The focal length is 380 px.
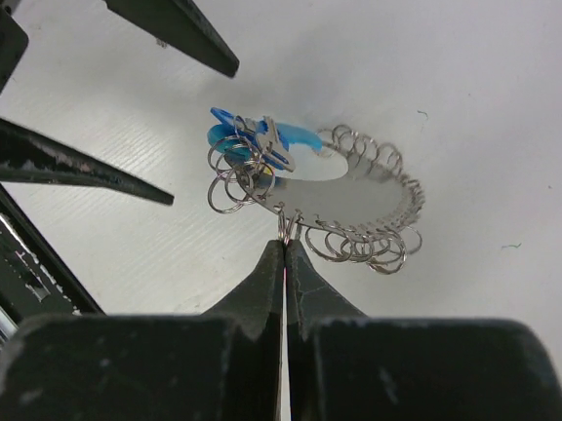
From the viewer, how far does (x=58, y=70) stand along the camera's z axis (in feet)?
0.965

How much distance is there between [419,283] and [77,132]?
0.302 meters

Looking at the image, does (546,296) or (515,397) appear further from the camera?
(546,296)

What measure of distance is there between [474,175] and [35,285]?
36.8cm

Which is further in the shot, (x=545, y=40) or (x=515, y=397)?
(x=545, y=40)

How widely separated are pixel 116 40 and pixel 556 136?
0.364 metres

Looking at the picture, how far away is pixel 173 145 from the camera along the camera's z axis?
0.989 feet

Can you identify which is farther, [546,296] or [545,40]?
[546,296]

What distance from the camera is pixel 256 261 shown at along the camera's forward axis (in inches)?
12.30

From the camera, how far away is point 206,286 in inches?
12.34

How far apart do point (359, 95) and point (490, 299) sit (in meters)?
0.205

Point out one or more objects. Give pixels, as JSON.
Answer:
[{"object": "keyring", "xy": [364, 191]}]

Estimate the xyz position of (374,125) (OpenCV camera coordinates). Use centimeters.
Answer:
(7.5, -6.9, 30.3)

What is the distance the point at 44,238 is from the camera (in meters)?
0.307

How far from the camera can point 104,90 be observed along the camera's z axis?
29.6cm

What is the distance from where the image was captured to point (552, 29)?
29.9cm

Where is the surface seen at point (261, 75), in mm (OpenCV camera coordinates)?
(-15, -106, 297)

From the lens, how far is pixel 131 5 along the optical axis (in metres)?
0.148
